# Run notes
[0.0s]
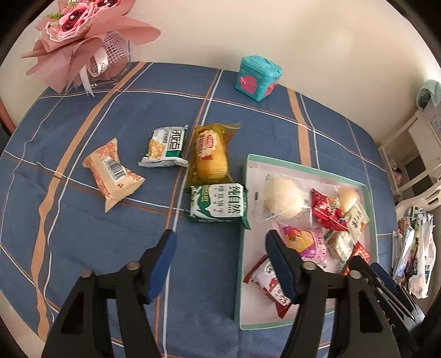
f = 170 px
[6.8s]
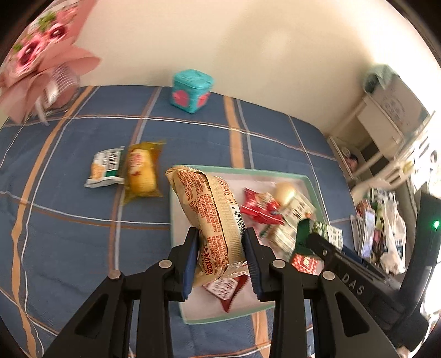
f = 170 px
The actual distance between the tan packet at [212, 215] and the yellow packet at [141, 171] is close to sixteen centimetres.
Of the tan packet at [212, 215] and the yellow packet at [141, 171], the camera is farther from the yellow packet.
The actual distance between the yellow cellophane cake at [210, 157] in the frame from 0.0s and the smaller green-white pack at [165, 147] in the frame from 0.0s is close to seven centimetres.
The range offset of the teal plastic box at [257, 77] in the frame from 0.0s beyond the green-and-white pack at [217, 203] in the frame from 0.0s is nine centimetres.
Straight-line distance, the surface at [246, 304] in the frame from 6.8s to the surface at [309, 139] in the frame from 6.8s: fifty-two centimetres.
